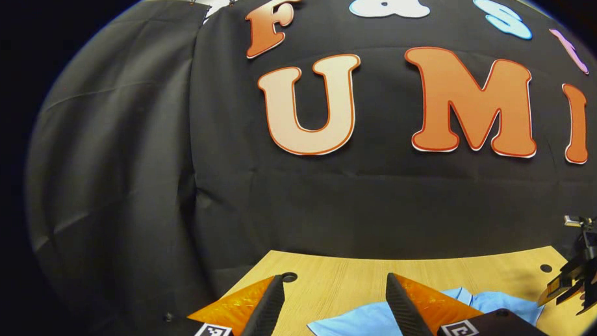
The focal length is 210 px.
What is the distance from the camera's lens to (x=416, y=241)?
1.574ft

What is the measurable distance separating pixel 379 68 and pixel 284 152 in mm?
368

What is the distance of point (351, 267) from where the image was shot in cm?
52.4

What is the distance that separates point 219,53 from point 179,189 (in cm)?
59.0

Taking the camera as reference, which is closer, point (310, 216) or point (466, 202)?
point (466, 202)

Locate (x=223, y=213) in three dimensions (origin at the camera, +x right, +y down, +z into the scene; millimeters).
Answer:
(-269, 172, 686)

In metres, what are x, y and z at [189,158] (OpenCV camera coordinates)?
(-0.390, -0.051, 0.669)

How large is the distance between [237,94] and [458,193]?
2.455 feet

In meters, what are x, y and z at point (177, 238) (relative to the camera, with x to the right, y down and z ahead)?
(-0.428, 0.247, 0.587)

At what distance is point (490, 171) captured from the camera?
1.184 ft

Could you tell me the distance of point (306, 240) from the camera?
62.2cm

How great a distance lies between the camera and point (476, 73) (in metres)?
0.316

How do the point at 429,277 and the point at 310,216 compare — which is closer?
the point at 429,277

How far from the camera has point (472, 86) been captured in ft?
1.083

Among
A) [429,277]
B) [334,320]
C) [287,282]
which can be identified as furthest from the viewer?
[287,282]

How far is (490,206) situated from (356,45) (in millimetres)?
619

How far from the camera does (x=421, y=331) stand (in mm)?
53

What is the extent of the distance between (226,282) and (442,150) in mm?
856

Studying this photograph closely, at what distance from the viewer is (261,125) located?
62.9 cm

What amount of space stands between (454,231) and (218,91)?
91.5 cm

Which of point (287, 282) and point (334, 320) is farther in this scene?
point (287, 282)

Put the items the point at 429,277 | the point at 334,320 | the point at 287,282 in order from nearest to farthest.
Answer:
the point at 334,320, the point at 429,277, the point at 287,282

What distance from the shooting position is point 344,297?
1.315ft
